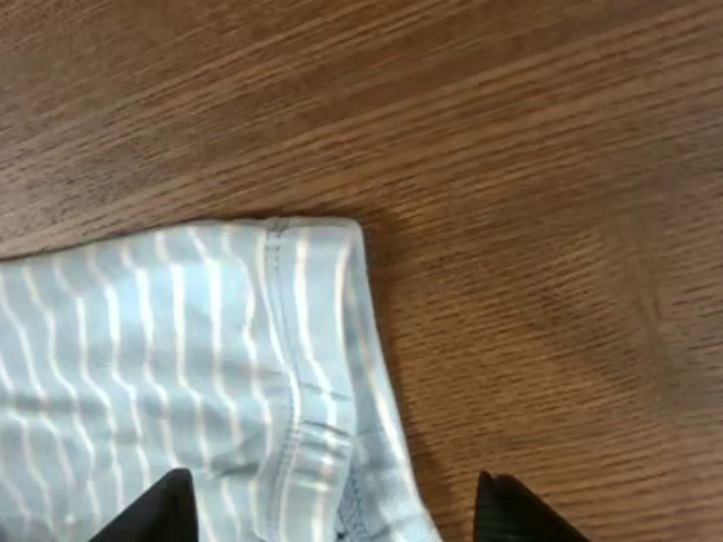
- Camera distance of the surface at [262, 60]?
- Around 0.160 m.
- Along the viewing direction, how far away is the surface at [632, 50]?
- I'd estimate 0.150 m.
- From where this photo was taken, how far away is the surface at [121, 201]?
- It's about 0.171 m away.
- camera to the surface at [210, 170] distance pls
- About 0.167 m.
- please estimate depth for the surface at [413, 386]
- Roughly 0.172 m from the viewpoint.
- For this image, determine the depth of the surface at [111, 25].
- 0.162 m from the camera.
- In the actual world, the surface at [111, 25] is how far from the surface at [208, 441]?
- Best guess: 0.119 m.
